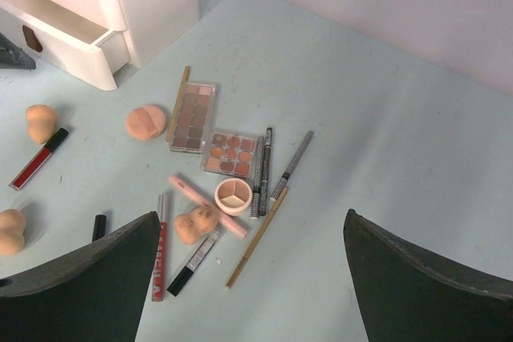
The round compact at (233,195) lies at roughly 43.1 cm from the camera.
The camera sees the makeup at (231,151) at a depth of 47.3 cm.
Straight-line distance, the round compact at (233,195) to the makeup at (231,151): 7.5 cm.
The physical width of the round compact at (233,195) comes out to 5.0 cm.
